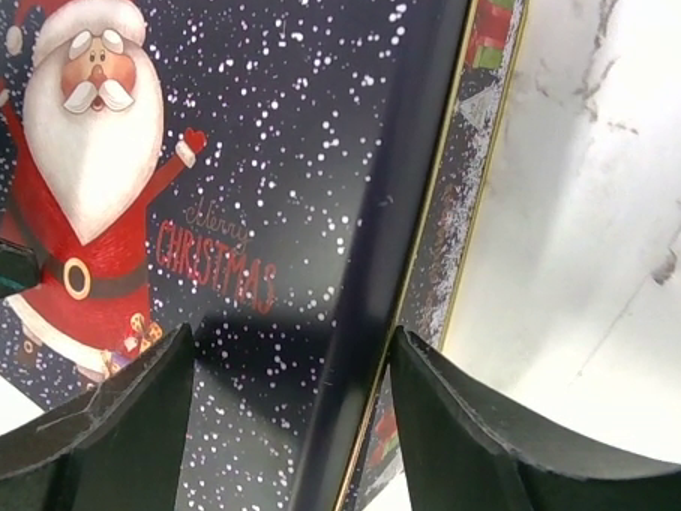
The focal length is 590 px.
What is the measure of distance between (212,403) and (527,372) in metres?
0.091

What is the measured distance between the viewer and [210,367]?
0.148 m

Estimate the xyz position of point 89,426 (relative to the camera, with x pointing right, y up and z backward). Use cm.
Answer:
(-3.8, -2.6, -8.5)

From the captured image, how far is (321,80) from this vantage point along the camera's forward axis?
4.86 inches

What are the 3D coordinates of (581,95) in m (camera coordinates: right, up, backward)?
(0.061, 0.041, -0.154)

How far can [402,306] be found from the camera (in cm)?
13.7

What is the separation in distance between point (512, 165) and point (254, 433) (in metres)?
0.100

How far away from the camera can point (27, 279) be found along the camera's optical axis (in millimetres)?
178

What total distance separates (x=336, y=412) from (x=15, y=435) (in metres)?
0.071

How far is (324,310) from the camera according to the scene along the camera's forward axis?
12.8 centimetres

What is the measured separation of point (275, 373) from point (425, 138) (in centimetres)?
6.3

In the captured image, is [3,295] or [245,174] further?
[3,295]

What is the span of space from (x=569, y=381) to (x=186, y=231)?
0.370ft

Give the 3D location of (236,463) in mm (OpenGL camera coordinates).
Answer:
(-27, -53, -147)

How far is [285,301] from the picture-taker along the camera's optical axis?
13.3 centimetres

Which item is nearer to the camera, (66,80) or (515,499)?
(515,499)

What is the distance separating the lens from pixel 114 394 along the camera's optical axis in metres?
0.098

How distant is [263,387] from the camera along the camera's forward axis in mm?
139

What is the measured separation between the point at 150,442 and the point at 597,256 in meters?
0.121

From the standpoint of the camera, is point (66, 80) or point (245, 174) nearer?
point (245, 174)

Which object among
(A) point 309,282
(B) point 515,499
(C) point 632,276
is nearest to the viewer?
(B) point 515,499

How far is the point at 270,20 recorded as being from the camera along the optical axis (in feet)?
0.420

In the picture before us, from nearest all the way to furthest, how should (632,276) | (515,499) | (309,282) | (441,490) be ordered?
(515,499), (441,490), (309,282), (632,276)
